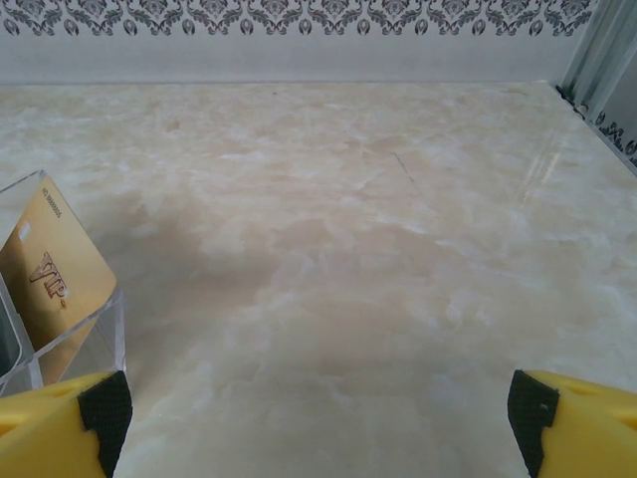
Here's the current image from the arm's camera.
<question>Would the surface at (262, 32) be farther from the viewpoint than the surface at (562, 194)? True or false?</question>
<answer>true</answer>
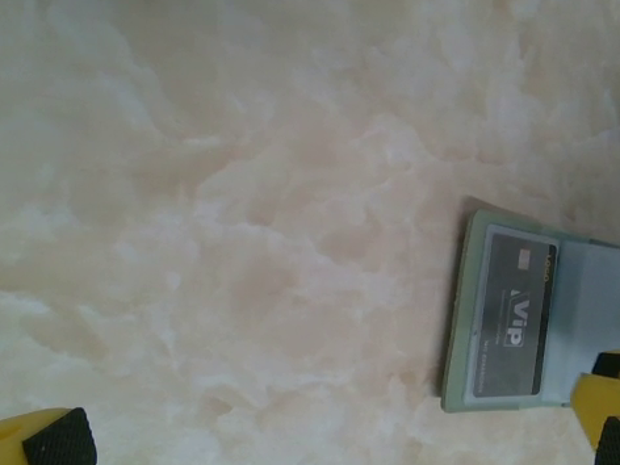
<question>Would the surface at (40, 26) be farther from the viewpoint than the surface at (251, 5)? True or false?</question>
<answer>false</answer>
